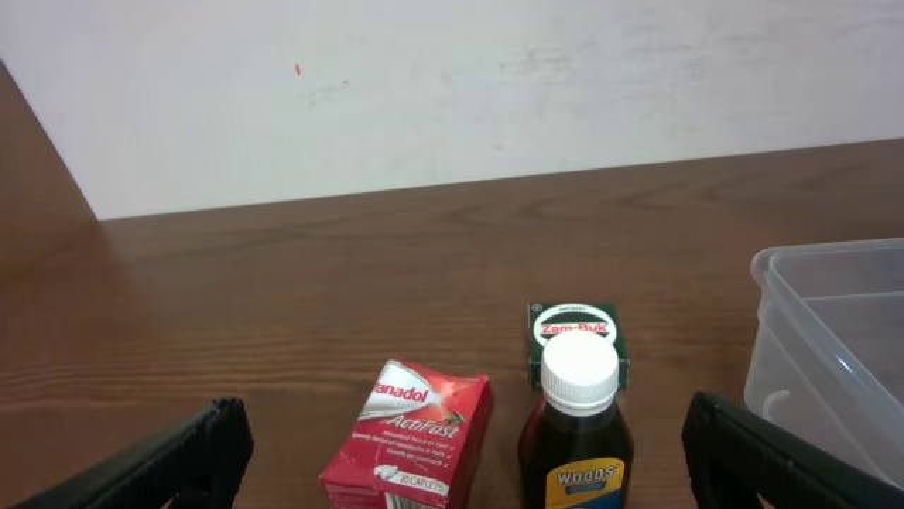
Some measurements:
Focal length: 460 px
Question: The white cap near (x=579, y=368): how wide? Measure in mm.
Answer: 29 mm

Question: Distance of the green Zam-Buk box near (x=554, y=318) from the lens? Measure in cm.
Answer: 32.8 cm

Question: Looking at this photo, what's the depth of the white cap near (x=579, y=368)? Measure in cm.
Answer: 17.7 cm

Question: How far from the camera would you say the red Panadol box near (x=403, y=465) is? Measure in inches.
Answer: 9.2 in

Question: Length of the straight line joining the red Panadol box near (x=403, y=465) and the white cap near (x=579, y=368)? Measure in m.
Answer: 0.114 m

